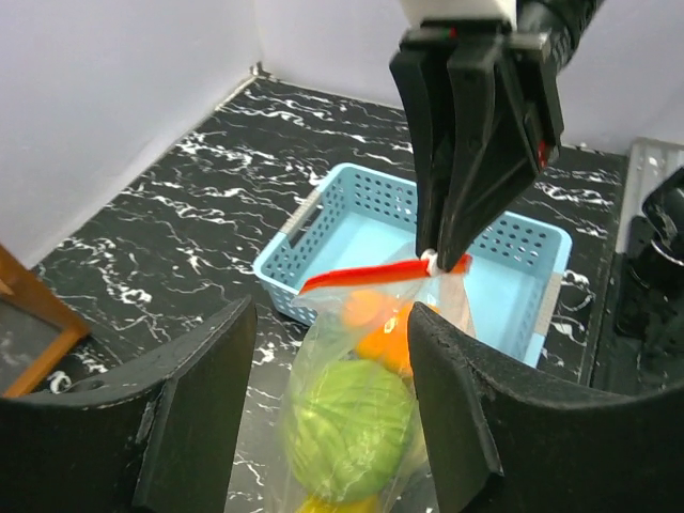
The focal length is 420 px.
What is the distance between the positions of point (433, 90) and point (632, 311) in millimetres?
417

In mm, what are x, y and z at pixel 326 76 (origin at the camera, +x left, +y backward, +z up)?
(16, -876, 384)

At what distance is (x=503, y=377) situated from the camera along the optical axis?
0.082 m

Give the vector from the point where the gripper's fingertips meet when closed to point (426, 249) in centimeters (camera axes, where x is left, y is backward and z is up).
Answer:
(-5.9, -10.9, 2.5)

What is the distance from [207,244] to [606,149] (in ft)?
2.206

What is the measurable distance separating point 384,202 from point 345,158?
0.165m

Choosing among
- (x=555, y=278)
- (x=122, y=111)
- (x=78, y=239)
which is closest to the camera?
(x=555, y=278)

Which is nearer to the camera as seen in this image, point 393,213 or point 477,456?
point 477,456

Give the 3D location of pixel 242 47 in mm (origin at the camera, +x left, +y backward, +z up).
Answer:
(193, -871, 444)

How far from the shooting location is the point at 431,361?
11.3 centimetres

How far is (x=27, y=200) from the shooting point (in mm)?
582

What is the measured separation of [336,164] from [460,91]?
0.499m

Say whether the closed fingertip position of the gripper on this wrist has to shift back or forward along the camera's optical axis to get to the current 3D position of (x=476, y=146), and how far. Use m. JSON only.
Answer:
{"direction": "forward", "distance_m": 0.064}

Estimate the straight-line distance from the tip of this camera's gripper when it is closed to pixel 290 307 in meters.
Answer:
0.328

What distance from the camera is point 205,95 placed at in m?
0.824

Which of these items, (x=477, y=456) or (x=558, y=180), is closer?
(x=477, y=456)

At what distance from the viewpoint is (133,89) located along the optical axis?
2.227 feet

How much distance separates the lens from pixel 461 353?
0.314ft

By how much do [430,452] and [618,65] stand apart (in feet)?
2.371

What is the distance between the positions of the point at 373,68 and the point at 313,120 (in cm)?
16.1

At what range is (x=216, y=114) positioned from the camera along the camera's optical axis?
0.810m

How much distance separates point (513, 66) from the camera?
19.5 centimetres

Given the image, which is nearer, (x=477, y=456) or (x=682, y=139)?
(x=477, y=456)

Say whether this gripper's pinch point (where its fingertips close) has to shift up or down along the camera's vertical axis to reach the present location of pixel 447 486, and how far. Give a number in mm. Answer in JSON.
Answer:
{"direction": "down", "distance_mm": 34}

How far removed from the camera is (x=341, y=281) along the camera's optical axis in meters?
0.241

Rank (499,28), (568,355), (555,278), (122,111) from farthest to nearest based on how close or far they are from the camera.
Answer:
1. (122,111)
2. (568,355)
3. (555,278)
4. (499,28)

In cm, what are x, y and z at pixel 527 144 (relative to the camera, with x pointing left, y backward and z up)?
(-10.5, -22.7, 6.2)
